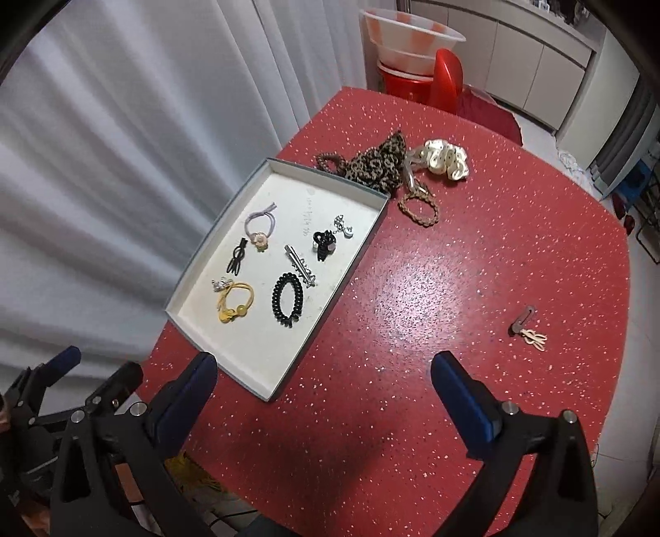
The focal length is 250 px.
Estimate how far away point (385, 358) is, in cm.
28.3
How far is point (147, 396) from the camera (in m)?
0.316
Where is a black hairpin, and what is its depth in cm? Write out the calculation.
Position in the image: (239, 252)
Endpoints: (232, 271), (243, 237)
Size in pixels = √((243 - 232)² + (271 - 237)²) = 36 px
Physical size ≈ 5.2 cm
Distance = focal length × physical size / size in pixels = 250 × 5.2 / 36 = 36.1 cm
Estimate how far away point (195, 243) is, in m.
0.585
